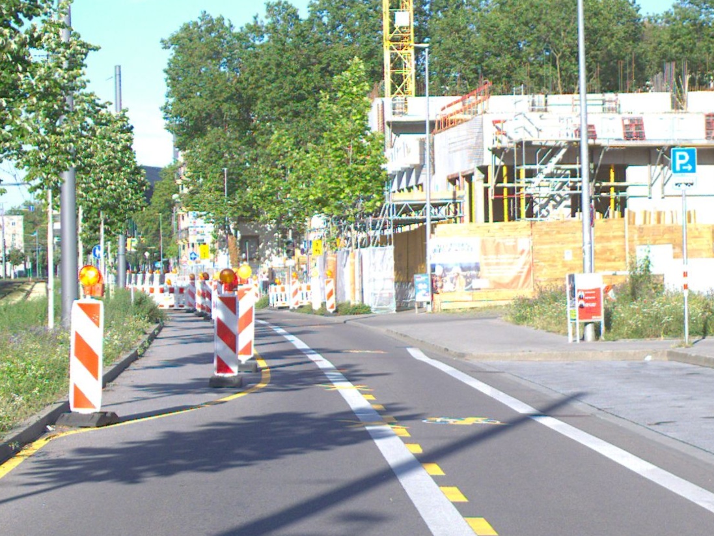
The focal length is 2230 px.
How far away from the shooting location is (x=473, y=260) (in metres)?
71.9

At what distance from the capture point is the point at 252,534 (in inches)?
502

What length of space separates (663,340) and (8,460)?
77.5 feet

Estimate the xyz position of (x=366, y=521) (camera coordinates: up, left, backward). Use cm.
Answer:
(-152, -6, -1347)

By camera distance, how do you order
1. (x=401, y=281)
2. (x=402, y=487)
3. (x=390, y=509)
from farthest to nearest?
(x=401, y=281) > (x=402, y=487) > (x=390, y=509)

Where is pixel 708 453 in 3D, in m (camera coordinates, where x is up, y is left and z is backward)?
(-1.56, -2.97, -18.79)

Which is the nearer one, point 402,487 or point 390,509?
point 390,509

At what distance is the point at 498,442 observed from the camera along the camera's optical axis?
65.3 ft

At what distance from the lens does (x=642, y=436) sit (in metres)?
20.5

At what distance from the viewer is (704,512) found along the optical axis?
14.0 metres

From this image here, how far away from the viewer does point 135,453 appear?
18226mm

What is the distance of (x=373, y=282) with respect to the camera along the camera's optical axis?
78358 mm

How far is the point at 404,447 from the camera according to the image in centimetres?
1904

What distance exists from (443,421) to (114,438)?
4.22 metres

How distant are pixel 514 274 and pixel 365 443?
52.7 m

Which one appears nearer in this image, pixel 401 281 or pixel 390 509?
pixel 390 509

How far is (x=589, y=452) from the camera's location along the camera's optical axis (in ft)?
61.7

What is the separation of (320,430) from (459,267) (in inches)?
2005

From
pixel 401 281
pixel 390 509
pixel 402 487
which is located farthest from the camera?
pixel 401 281

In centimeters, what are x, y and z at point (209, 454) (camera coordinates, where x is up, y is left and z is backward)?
(-151, 121, -1827)

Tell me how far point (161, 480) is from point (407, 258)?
61090 millimetres

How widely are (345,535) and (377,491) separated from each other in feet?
8.25
